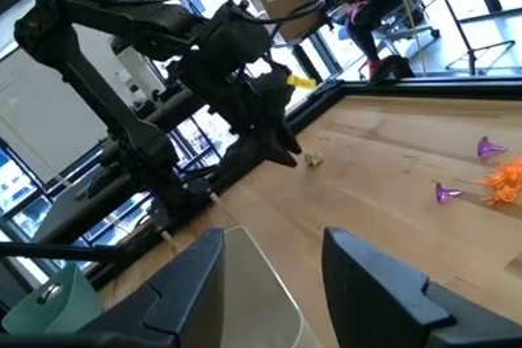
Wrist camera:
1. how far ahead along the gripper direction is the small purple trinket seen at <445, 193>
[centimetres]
Approximately 26.3 centimeters.
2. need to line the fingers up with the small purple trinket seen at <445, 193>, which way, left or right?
Right.
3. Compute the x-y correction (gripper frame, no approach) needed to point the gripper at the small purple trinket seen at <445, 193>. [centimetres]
17.9 centimeters right and 9.9 centimeters down.
